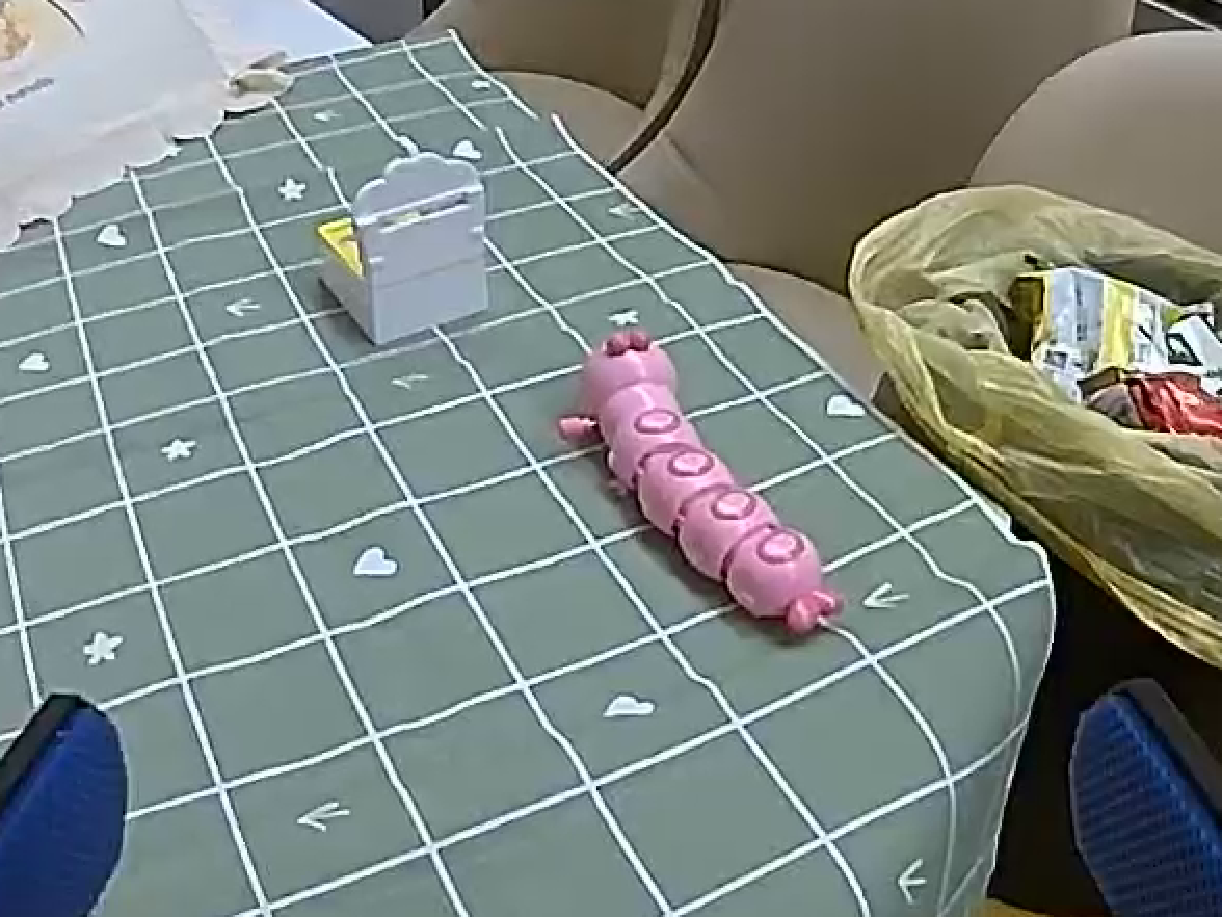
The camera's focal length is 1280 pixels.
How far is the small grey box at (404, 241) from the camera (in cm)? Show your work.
Physical span: about 8.2 cm
Endpoints: (397, 160), (414, 340)
Span in the image = sqrt((414 - 397)^2 + (340 - 160)^2) = 181 px
Depth = focal length * physical span / span in the image = 1280 * 8.2 / 181 = 58.0 cm
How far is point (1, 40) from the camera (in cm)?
67.4
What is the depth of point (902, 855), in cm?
35.1
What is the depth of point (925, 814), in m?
0.362
